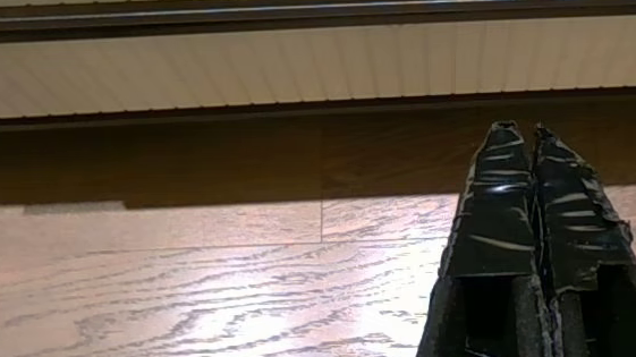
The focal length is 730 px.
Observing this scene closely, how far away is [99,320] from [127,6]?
1.099 ft

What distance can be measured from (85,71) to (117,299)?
0.234 metres

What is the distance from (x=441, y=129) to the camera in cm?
72.5

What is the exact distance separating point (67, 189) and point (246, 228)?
0.595 feet

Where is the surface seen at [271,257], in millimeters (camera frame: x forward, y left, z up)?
(710, 39, -75)

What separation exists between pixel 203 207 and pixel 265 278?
0.095 metres

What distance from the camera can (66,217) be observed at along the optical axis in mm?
760

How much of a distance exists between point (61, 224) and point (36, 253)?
0.034 metres

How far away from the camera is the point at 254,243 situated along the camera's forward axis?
2.352 ft

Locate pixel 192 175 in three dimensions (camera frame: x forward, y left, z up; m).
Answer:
(0.752, 0.117, 0.003)

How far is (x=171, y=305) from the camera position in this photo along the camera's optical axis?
27.98 inches

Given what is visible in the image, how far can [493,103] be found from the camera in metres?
0.670

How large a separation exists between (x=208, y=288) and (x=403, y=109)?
0.245m

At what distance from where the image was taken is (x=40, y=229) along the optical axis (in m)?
0.760

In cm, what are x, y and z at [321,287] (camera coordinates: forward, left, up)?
(69.1, -0.6, -10.1)

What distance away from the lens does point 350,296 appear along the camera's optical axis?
26.89 inches

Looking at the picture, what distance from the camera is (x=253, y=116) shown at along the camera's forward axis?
715 millimetres

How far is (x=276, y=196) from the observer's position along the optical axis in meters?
0.730
